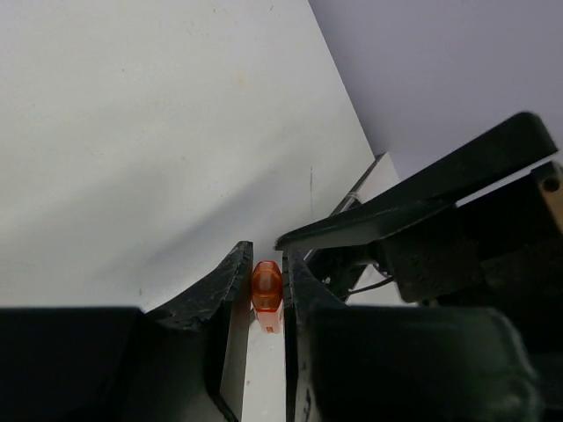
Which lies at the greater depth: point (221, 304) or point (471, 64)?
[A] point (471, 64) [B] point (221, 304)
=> A
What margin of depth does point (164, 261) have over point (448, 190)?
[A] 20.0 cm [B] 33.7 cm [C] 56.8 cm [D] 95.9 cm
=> A
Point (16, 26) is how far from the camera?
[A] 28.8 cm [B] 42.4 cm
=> A
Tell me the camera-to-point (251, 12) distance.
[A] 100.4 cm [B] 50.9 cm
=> B
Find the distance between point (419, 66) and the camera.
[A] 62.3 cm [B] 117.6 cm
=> A
